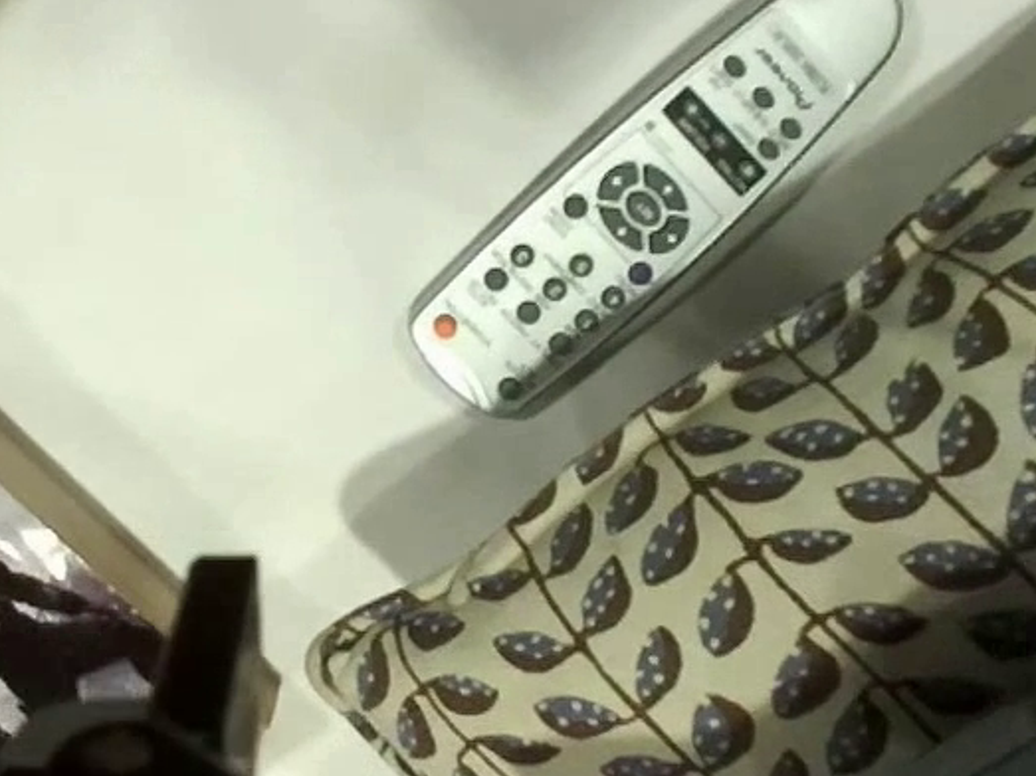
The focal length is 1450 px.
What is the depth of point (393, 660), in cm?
37.3
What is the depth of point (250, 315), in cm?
44.6
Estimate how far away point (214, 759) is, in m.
0.115
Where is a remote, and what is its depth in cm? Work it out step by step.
Location: (575, 266)
Endpoints: (606, 117), (730, 251)
Size in the image = √((730 − 606)² + (251 − 117)²) = 183 px
Actual size ≈ 5.4 cm
Distance = focal length × actual size ÷ size in the image = 1450 × 5.4 ÷ 183 = 42.8 cm
